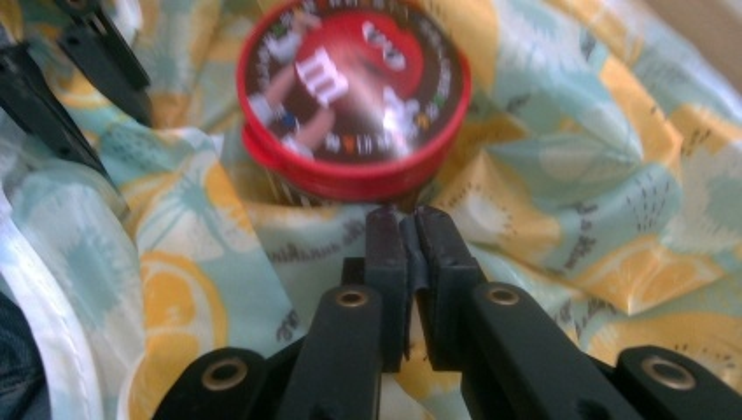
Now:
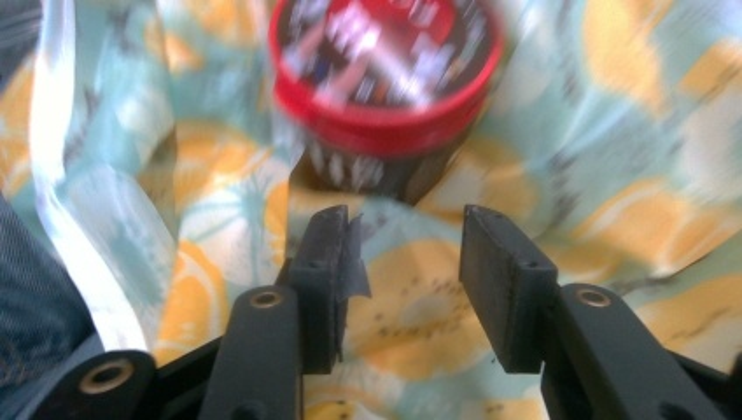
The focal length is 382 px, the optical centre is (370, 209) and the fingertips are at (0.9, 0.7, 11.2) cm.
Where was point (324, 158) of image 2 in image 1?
[292, 193]
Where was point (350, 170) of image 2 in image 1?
[320, 203]
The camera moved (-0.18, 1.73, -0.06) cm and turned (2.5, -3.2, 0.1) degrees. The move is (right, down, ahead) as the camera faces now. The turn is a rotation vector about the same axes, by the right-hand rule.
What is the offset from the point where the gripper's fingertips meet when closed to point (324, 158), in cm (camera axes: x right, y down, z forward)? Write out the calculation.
In image 1: (292, 193)
Lens distortion: small
Corrected for the turn = (292, 193) rotated by (-2.5, 3.2, -0.1) degrees = (314, 210)
Parallax in y = 210 − 158 = 52 px
Pixels from centre = 210 − 209 = 1 px
Depth = (focal length × move down − pixels from centre × move ahead) / parallax = (382 × 1.73 − 1 × (-0.06)) / 52 = (660.86 − (-0.06)) / 52 = 660.92 / 52 = 12.7 cm
Right of the camera = (x − centre x) × depth / focal length = (324 − 370) × 12.7 / 382 = -1.5 cm
Down from the camera = (y − centre y) × depth / focal length = (158 − 209) × 12.7 / 382 = -1.7 cm
Offset = (right, down, depth) − fingertips = (-1.5, -1.7, 12.7) − (0.9, 0.7, 11.2) = (-2.4, -2.4, 1.5) cm
Would closing now pinch that exact spot? no
